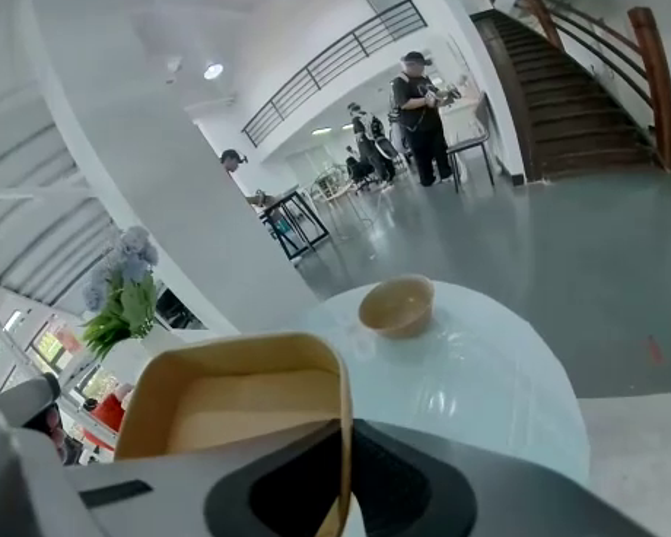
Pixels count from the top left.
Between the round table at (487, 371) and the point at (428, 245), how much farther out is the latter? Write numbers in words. One hundred thirty-five centimetres
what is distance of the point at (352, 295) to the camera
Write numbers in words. Forty-eight centimetres
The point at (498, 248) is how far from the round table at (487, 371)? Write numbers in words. One hundred twenty-two centimetres
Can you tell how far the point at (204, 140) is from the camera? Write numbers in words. Fifty centimetres
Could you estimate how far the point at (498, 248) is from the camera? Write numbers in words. One hundred eleven centimetres
